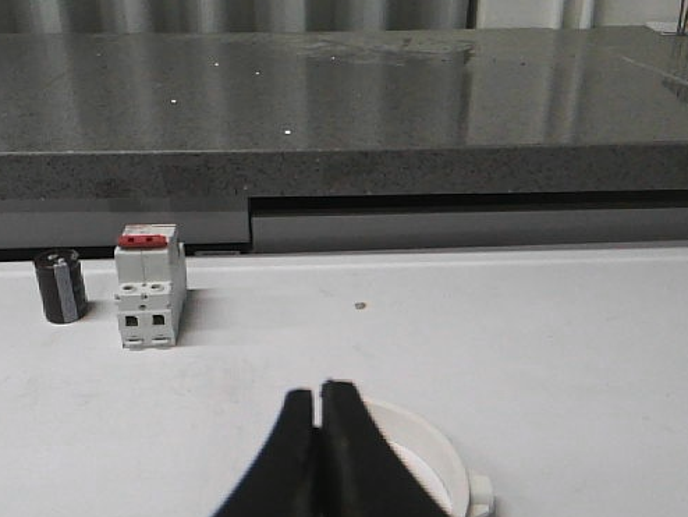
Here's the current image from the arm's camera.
- the breaker near (148, 286) z distance from camera: 44.8 centimeters.
- the spot at (117, 500) distance from viewpoint: 34.2 centimeters.
- less depth (the spot at (585, 503) vs the spot at (64, 236)): The spot at (585, 503).
